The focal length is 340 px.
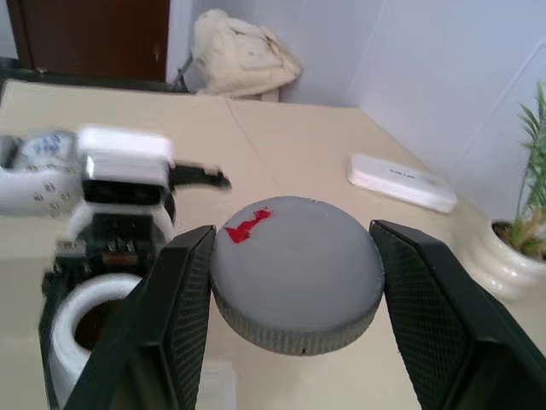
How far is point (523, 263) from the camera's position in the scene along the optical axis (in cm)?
47.8

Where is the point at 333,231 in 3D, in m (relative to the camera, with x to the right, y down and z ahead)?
(0.020, 0.008, 0.101)

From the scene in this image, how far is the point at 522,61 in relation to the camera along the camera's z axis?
64.0 cm

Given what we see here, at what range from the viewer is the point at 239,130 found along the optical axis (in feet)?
2.266

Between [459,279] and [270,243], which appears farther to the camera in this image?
[270,243]

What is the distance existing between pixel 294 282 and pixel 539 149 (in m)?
0.516

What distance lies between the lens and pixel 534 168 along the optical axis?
1.496ft

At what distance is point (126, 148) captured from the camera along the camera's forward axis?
20.0 centimetres

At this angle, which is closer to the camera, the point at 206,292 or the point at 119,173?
the point at 206,292

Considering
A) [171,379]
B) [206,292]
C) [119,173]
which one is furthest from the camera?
[119,173]

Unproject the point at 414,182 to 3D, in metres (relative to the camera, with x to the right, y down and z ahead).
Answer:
(0.279, -0.039, 0.638)

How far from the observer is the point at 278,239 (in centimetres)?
9.7

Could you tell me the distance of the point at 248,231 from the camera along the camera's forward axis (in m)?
0.099

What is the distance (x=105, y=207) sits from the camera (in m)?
0.205

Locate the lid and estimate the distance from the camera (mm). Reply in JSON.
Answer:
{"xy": [295, 270], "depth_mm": 89}

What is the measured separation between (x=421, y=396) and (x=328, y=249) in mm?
40

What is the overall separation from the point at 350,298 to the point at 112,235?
161mm
